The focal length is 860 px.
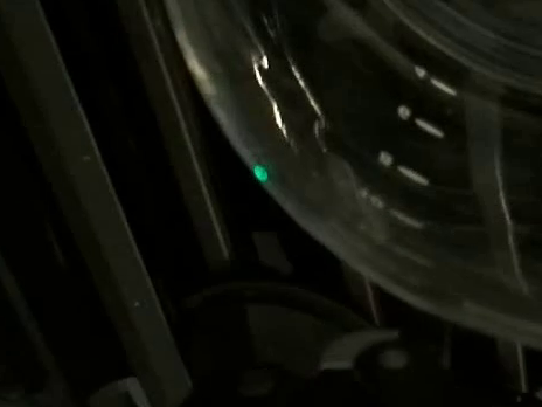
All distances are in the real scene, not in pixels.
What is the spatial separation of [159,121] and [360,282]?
0.09m

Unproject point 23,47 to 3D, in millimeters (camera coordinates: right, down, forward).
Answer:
(-77, -50, 300)

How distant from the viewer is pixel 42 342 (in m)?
0.40

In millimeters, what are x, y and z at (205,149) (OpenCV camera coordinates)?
(-22, -19, 308)

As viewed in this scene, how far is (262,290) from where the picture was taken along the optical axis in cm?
30.9

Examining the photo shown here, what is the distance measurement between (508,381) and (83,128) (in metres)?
0.17

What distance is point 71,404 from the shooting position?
420mm

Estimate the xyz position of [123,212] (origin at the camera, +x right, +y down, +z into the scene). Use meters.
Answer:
(-0.052, 0.003, 0.330)

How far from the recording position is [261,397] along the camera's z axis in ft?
0.37

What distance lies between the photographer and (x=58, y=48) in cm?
30.0

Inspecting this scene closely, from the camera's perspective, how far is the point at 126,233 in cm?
33.3

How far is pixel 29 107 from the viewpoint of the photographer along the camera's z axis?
314 mm

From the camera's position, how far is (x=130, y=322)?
35.9 cm

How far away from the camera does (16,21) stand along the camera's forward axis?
296 millimetres
